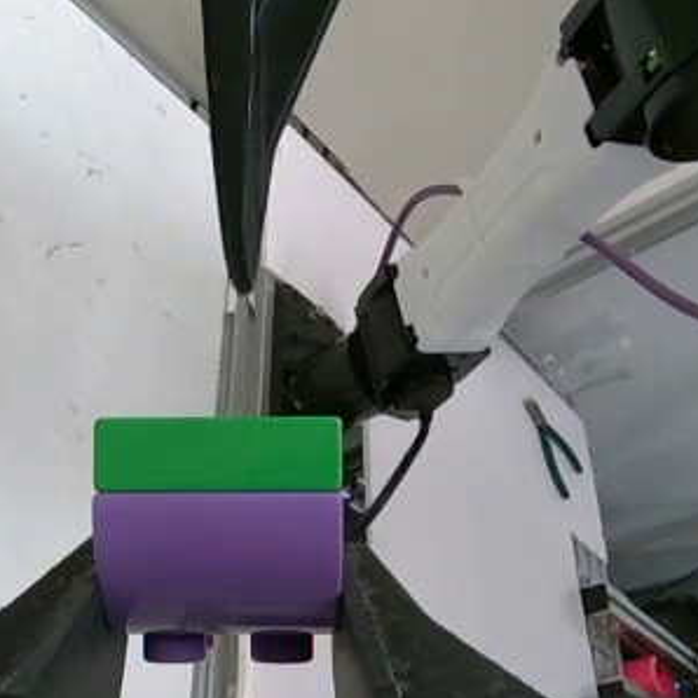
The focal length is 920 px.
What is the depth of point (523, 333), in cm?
111.2
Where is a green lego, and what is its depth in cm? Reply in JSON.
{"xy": [188, 453], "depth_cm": 11.6}
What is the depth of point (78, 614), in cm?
11.0
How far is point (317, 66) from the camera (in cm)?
80.4
